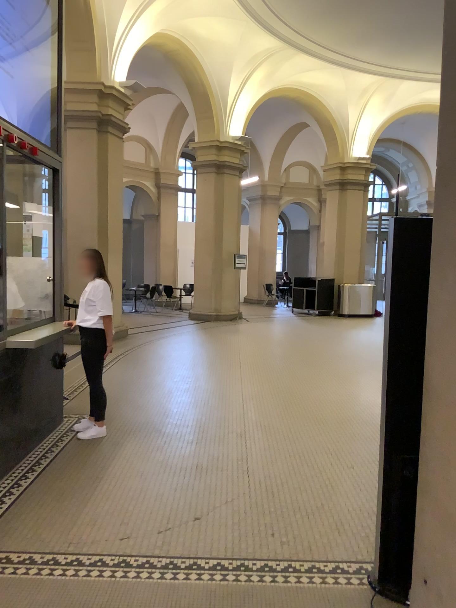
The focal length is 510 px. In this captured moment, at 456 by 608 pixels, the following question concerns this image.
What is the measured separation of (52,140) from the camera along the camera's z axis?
448 cm

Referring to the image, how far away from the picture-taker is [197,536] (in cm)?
292

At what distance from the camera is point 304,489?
3.57m

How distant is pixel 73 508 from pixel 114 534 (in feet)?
1.41

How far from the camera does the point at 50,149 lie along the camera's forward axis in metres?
4.43

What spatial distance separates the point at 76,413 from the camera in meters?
4.84

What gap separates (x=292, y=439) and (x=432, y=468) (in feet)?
9.49

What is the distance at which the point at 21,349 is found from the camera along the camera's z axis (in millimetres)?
3775

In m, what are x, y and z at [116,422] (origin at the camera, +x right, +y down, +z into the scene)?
(-1.06, 1.14, 4.78)

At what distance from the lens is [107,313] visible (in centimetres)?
438

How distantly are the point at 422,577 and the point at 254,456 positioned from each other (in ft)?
7.91

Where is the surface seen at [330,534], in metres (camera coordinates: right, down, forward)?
(0.60, 1.37, 2.99)

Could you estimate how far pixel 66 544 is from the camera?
2797 millimetres

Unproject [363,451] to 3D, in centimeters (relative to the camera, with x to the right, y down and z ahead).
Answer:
(114, 126, 429)

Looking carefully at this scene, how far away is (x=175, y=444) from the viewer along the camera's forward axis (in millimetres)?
4328

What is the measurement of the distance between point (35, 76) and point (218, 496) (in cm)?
347

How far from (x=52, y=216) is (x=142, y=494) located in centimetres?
260

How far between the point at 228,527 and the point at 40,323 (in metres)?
2.54
